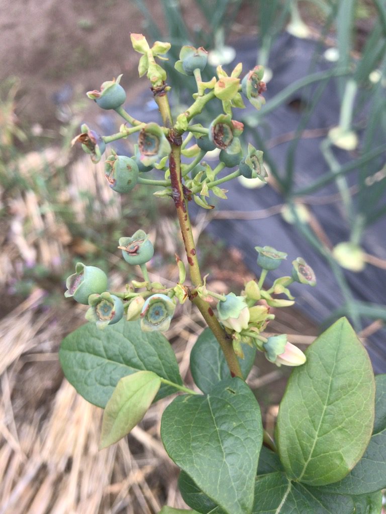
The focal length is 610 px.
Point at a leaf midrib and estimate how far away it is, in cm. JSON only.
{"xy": [322, 415], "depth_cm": 16.4}
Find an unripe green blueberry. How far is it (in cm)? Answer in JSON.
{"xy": [85, 282], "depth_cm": 14.9}
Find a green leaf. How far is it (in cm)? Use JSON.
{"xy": [327, 408], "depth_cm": 16.4}
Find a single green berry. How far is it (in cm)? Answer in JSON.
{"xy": [255, 87], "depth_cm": 14.6}
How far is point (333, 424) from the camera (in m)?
0.163
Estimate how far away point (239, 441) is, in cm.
15.2
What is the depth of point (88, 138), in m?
0.146
